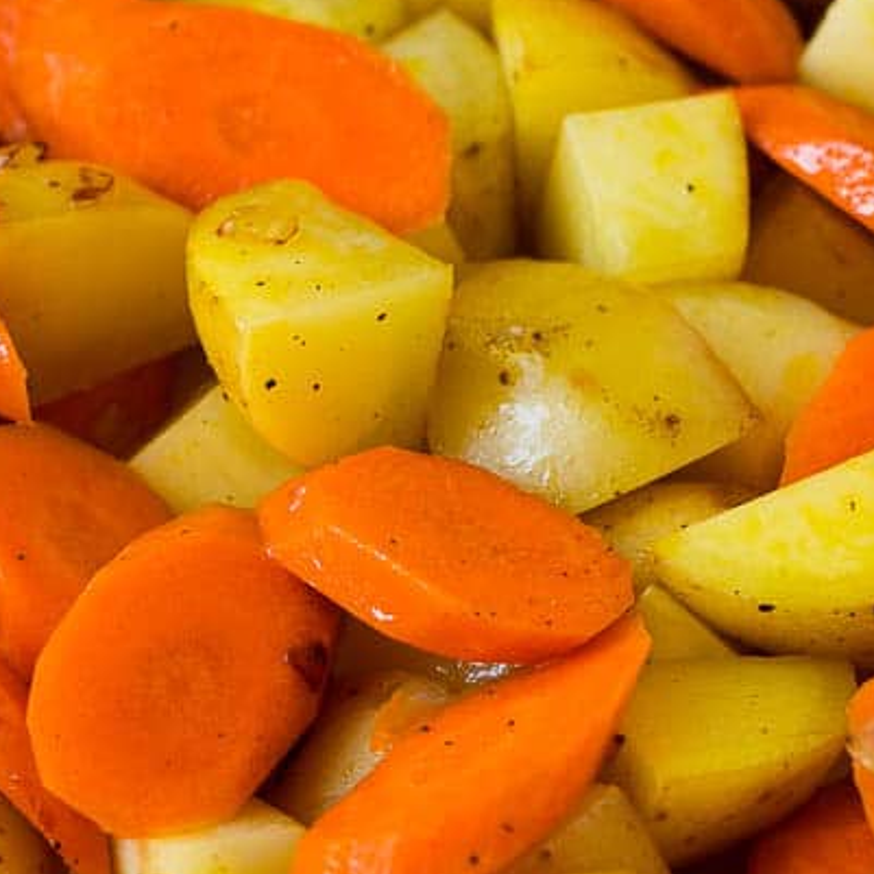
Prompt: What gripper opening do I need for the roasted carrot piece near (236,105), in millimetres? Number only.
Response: 22

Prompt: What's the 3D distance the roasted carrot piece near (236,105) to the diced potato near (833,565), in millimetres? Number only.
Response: 89

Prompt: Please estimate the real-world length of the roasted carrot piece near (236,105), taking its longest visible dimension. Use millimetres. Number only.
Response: 47

